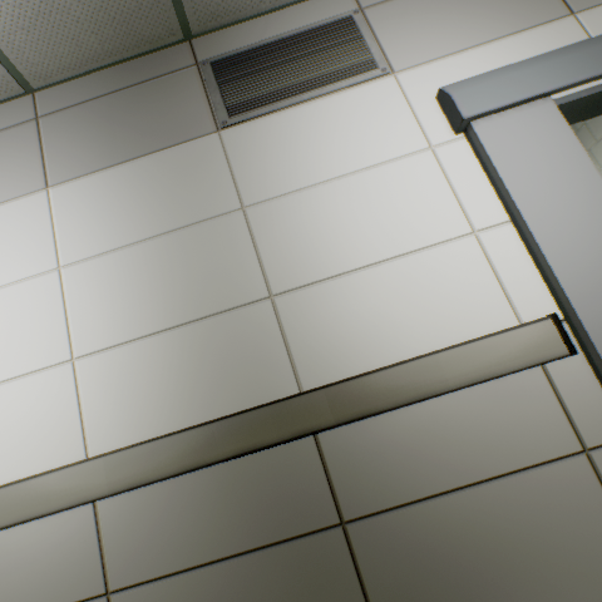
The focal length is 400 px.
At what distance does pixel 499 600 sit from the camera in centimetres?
157

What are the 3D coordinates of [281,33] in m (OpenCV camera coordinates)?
(-0.13, -1.57, 2.35)

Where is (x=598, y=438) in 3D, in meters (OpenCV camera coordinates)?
(1.17, 0.54, 1.72)

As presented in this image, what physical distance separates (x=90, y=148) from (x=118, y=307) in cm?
98

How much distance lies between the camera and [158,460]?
1.66m

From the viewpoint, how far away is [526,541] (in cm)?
162

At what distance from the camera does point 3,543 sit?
1615 mm

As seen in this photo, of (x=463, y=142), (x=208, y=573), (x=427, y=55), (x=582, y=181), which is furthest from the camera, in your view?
(x=427, y=55)

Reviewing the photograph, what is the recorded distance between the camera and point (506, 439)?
5.66ft

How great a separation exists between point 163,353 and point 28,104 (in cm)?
179

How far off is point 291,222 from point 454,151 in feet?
2.93

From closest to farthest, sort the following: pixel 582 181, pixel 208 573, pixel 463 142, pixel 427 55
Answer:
pixel 208 573 → pixel 582 181 → pixel 463 142 → pixel 427 55

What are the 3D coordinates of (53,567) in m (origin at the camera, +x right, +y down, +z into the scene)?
(-1.05, 1.12, 1.59)

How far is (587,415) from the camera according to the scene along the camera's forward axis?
1748 mm

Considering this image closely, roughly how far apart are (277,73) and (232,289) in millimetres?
1284

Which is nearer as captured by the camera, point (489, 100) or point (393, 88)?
point (489, 100)

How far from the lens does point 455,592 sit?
158 cm

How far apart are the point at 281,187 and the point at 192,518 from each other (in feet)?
5.23

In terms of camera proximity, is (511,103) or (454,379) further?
(511,103)

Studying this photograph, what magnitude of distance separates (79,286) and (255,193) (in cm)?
101

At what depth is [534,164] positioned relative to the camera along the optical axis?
1.97m

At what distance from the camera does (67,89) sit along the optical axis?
89.9 inches

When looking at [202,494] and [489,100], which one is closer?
[202,494]
